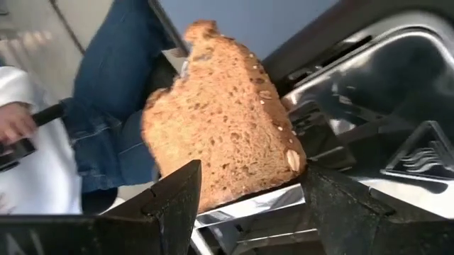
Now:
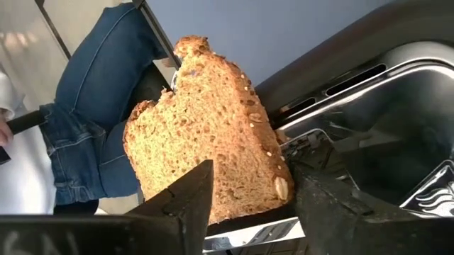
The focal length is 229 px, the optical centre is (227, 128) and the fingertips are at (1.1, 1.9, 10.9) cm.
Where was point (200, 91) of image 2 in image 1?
[211, 74]
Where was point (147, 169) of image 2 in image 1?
[165, 154]
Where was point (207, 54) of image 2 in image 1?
[216, 37]
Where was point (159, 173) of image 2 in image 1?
[177, 156]
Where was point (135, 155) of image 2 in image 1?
[153, 141]
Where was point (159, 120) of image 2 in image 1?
[174, 105]
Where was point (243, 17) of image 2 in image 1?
out of view
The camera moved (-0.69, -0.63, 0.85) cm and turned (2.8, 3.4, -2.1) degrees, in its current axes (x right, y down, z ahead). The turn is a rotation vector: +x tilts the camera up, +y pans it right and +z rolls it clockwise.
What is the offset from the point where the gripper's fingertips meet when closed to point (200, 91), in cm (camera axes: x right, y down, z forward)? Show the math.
Match in image 1: (211, 74)
Lens distortion: small
Corrected for the turn = (211, 74) rotated by (-2.8, -3.4, 2.1) degrees = (199, 85)
Parallax in y = 85 - 91 = -6 px, too small to triangulate
Depth ≈ 11.7 cm
Right of the camera = (x - centre x) × depth / focal length = (200 - 227) × 11.7 / 229 = -1.4 cm
Down from the camera = (y - centre y) × depth / focal length = (91 - 128) × 11.7 / 229 = -1.9 cm
From the fingertips = (right, down, depth) - fingertips = (-1.4, -1.9, 11.7) - (1.1, 1.9, 10.9) = (-2.5, -3.8, 0.8) cm
Between the fingers? no
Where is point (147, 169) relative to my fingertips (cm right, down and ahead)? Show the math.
Match in image 1: (165, 154)
Lens distortion: small
Corrected for the turn = (165, 154) rotated by (-2.8, -3.4, 2.1) degrees = (149, 163)
Parallax in y = 163 - 169 = -6 px, too small to triangulate
Depth ≈ 14.5 cm
Right of the camera = (x - centre x) × depth / focal length = (147 - 227) × 14.5 / 229 = -5.1 cm
Down from the camera = (y - centre y) × depth / focal length = (169 - 128) × 14.5 / 229 = 2.6 cm
From the fingertips = (right, down, depth) - fingertips = (-5.1, 2.6, 14.5) - (1.1, 1.9, 10.9) = (-6.2, 0.7, 3.6) cm
Between the fingers? no
